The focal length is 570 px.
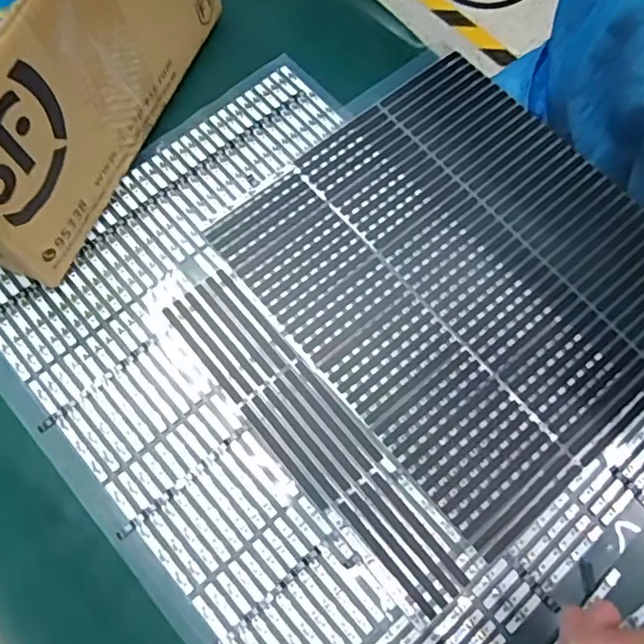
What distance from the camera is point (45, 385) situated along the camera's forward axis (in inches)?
10.72

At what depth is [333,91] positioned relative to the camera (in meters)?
0.32

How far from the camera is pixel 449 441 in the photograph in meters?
0.25

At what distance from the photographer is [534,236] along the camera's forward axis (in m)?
0.29

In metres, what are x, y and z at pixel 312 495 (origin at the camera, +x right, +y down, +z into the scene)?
(-0.004, 0.077, 0.250)

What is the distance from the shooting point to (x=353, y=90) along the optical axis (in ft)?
1.06

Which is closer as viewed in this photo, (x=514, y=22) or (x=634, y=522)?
(x=634, y=522)

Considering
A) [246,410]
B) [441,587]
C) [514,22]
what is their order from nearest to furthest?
[441,587], [246,410], [514,22]

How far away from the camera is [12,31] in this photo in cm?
21.2

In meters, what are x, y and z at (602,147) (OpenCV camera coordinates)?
(0.155, -0.096, 0.306)

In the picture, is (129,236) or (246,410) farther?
(129,236)

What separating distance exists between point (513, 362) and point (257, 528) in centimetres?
14.0

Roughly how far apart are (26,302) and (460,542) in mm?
235

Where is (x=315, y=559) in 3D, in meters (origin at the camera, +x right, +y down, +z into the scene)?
(-0.002, 0.102, 0.241)

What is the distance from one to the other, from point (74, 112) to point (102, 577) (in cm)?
20.0

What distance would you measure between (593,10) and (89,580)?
35.2 cm

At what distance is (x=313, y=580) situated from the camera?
0.24 metres

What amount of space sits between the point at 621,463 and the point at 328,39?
0.926ft

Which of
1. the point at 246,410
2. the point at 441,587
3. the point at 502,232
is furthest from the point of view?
the point at 502,232

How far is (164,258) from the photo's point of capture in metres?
0.29

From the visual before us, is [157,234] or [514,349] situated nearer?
[514,349]

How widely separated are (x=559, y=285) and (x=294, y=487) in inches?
6.43

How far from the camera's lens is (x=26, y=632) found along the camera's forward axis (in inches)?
9.18
